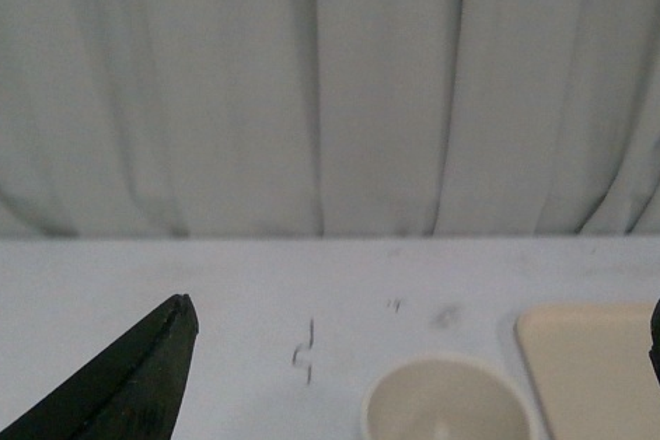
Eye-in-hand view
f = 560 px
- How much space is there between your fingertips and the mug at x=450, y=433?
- approximately 0.32 m
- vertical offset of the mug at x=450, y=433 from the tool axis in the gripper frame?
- down by 0.27 m
